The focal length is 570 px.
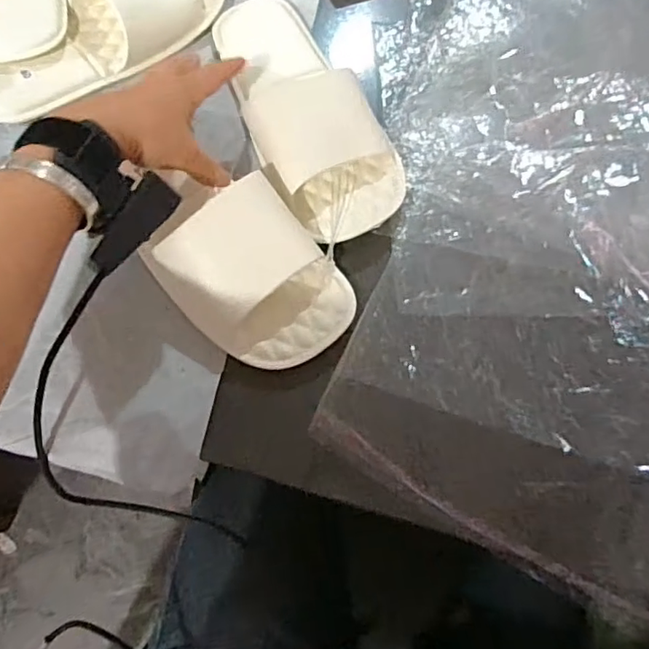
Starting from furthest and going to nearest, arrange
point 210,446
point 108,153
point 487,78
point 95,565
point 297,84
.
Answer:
point 95,565 > point 487,78 > point 297,84 > point 210,446 > point 108,153

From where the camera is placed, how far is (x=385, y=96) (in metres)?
0.496

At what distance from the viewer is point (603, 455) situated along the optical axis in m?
0.403

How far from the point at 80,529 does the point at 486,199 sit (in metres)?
0.890

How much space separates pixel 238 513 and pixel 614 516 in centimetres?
29.9

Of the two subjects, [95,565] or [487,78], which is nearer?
[487,78]

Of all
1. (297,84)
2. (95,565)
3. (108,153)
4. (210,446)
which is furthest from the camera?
(95,565)

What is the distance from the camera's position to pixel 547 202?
0.451 metres

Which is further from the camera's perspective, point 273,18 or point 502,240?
point 273,18

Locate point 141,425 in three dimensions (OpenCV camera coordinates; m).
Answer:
(-0.130, 0.070, 0.402)

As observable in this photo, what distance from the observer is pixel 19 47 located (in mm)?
457

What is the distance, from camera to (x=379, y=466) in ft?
1.309

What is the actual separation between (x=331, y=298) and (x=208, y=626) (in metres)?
0.296

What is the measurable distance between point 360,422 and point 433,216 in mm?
175

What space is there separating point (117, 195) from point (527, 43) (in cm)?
40.0

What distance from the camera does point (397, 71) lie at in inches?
19.87

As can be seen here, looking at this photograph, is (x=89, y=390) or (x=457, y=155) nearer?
(x=89, y=390)

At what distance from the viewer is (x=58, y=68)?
0.460 meters

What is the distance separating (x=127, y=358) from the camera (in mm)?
410

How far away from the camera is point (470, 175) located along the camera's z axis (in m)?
0.466

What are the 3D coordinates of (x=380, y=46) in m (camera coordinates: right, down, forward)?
(0.052, -0.259, 0.513)

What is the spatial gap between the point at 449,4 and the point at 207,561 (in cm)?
56.1

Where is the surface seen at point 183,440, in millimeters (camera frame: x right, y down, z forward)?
(-101, 81, 407)
